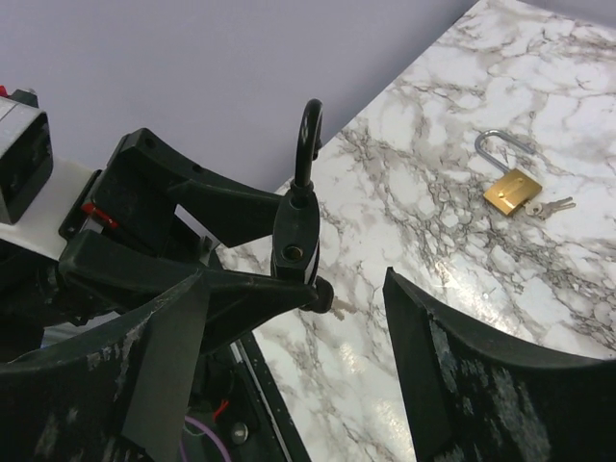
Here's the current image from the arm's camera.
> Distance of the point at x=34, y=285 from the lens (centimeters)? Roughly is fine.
23 centimeters.
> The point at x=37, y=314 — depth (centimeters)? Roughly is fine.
24 centimeters.
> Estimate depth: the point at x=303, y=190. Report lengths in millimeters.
203 millimeters.
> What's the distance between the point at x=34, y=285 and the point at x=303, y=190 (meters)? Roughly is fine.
0.18 meters.
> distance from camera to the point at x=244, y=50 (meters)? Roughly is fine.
0.58 meters.
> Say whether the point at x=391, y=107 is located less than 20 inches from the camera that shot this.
No.
